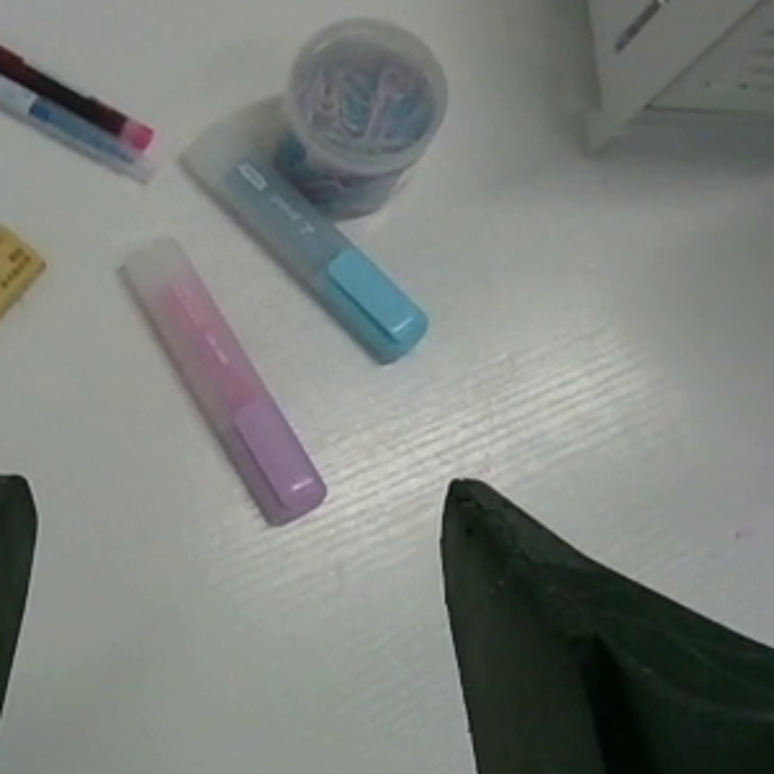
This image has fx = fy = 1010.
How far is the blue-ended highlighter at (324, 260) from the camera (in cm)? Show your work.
Physical size ≈ 11.7 cm
Opposite edges: (203, 139), (412, 348)
Size in pixels = √((412 - 203)² + (348 - 139)²) = 296 px
Depth = focal length · physical size / size in pixels = 1010 · 11.7 / 296 = 39.9 cm
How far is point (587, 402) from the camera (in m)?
0.407
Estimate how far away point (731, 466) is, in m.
0.409
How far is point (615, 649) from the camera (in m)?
0.084
